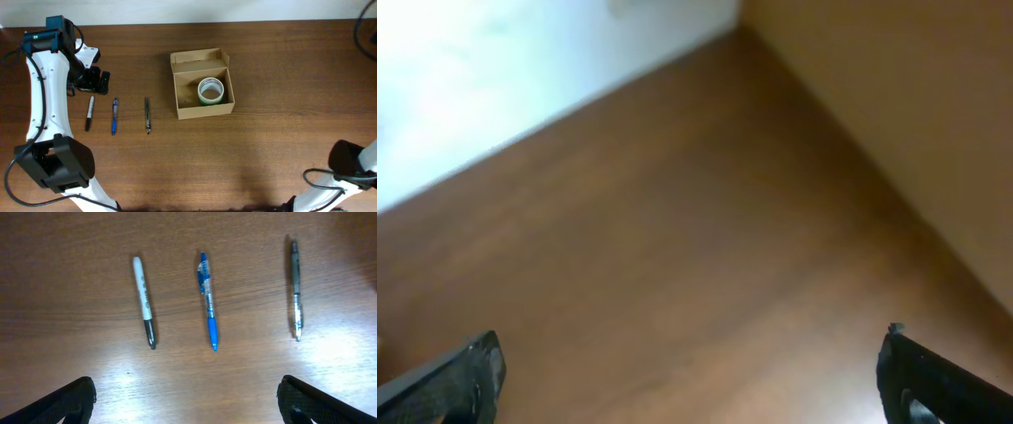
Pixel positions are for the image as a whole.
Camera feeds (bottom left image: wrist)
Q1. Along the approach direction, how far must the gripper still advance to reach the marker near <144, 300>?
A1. 17.9 cm.

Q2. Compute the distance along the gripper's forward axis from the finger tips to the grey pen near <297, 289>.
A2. 17.7 cm.

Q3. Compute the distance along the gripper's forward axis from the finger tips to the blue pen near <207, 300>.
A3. 17.9 cm.

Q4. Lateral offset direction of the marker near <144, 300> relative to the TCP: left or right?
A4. Left.

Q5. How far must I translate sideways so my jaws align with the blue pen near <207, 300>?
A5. Right 2.7 cm.

